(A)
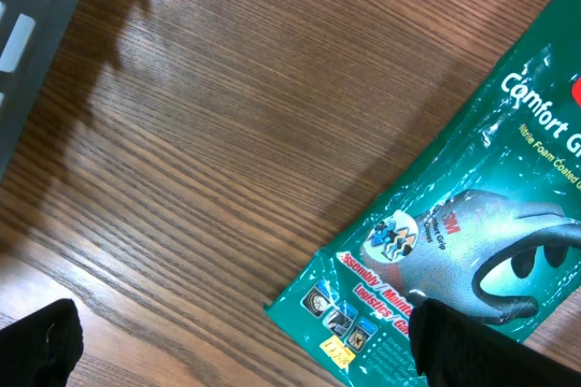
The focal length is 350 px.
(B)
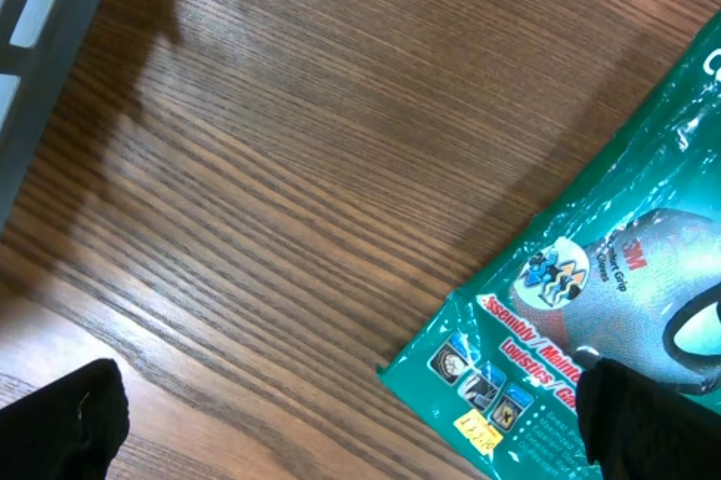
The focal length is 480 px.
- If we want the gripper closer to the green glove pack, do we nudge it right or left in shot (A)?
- Right
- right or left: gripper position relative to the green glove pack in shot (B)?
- Left
